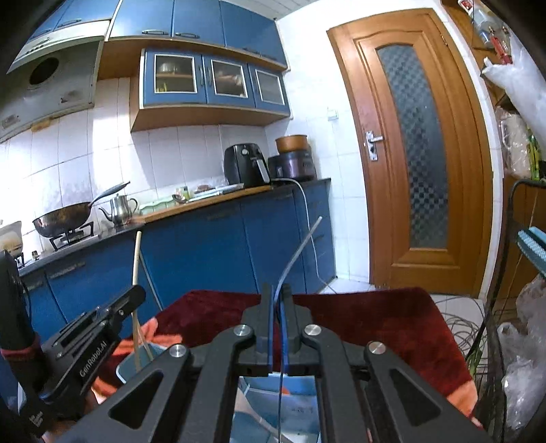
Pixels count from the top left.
1. What distance is the surface at 190,167 from the camera at? Reply in plain English.
120.6 centimeters, roughly.
2. distance from camera to the surface at 261,256? Reply in plain English.
I'd estimate 101.8 centimeters.
3. How far does the surface at 174,72 lie from the point of view of this shot? Reply in plain English.
75.6 centimeters.
4. Find the depth of the surface at 319,359. Reply in plain English.
About 6.4 centimeters.
5. Determine the distance from the surface at 319,359 to the surface at 358,188. Reply in plain English.
About 138.5 centimeters.
6. I'd like the distance from the camera to the surface at 430,253. Reply in plain English.
The surface at 430,253 sits about 100.5 centimeters away.
7. Checking: how far is the surface at 321,227 from the surface at 261,256? Reply in plain English.
~56.9 centimeters
8. Where along the depth axis is the surface at 321,227, counting from the camera? Reply in plain English.
Roughly 140.1 centimeters from the viewpoint.
